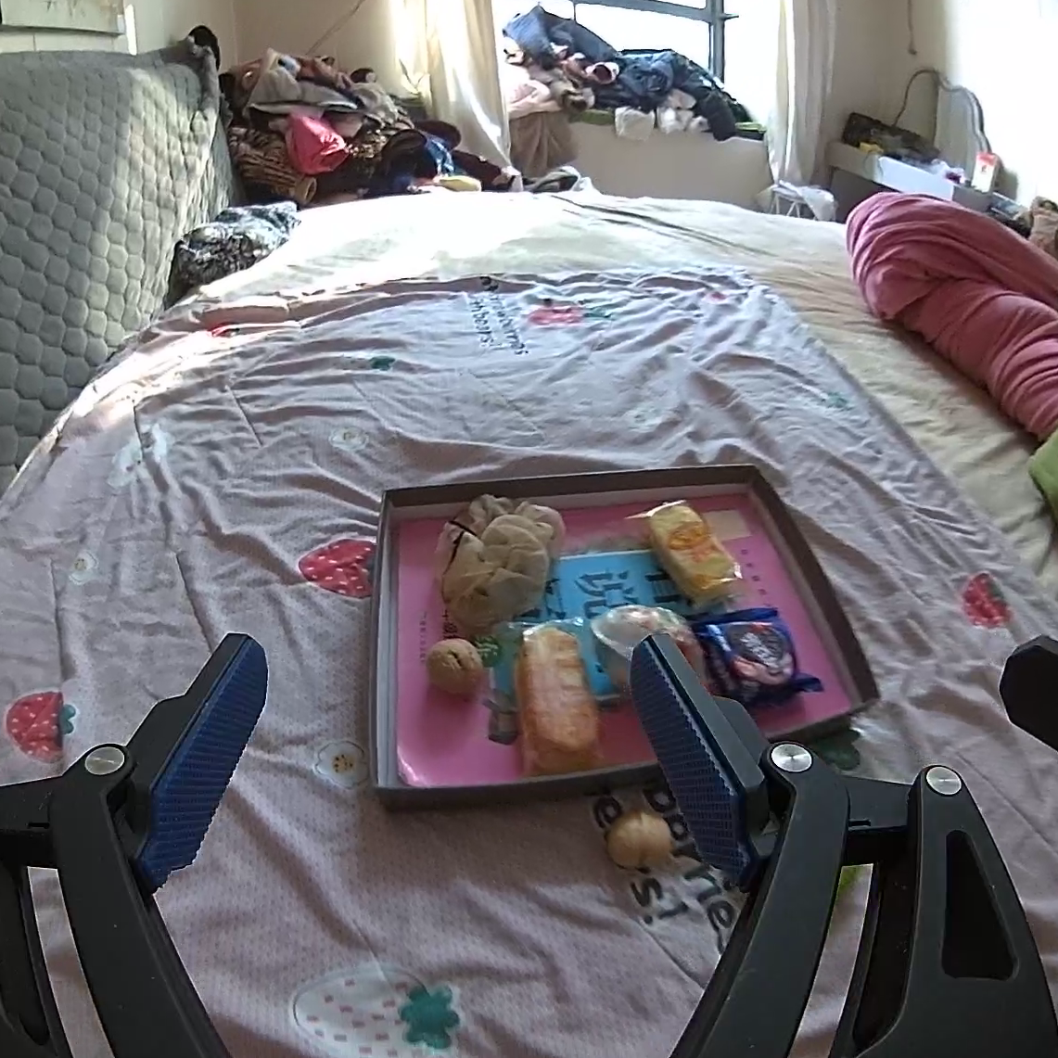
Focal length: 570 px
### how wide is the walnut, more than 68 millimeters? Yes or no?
No

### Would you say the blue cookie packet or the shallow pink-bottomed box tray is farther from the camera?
The shallow pink-bottomed box tray

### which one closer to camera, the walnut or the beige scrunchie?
The walnut

